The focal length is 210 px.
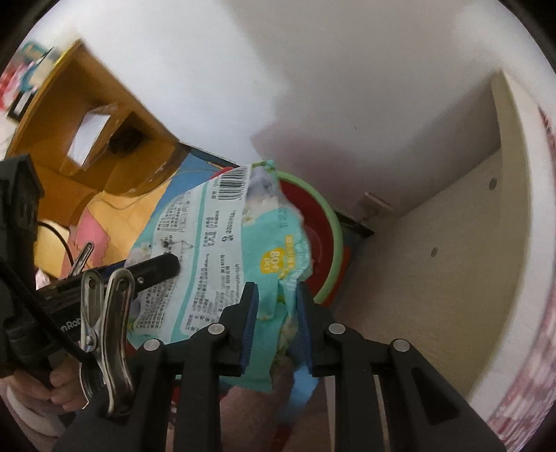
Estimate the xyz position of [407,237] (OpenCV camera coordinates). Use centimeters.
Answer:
(23.0, 0.8, 33.3)

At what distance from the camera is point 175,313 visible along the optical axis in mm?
126

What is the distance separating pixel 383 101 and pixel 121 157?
4.083 feet

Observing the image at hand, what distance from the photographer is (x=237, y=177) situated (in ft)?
0.535

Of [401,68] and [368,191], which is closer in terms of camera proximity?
[401,68]

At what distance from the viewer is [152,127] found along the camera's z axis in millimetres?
667

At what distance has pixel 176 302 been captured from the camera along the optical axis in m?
0.129

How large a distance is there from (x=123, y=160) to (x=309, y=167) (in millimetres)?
1021

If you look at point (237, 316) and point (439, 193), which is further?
point (439, 193)

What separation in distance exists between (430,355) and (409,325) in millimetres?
64

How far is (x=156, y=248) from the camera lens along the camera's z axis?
0.497ft

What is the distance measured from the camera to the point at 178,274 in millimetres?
139

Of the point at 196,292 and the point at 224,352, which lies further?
the point at 196,292

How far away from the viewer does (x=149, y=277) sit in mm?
121

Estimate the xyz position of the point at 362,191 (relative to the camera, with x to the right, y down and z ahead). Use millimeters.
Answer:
(192, -95, 458)

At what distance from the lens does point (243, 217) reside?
0.147 m

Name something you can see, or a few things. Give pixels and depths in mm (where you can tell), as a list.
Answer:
- red bucket [321, 236]
- cream panel [445, 250]: 187 mm
- wooden cabinet [73, 114]

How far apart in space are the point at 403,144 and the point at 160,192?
1.039 metres
